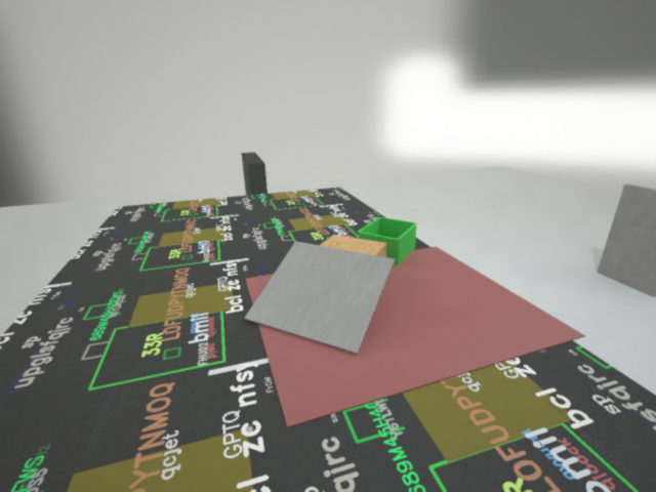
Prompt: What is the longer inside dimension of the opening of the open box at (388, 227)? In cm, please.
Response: 8.6

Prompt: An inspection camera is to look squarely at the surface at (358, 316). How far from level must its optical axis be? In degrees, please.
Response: 66

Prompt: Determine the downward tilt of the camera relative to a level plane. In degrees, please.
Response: 23

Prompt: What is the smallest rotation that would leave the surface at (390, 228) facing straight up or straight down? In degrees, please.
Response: 90

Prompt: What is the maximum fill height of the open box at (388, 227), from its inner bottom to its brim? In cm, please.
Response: 4.3

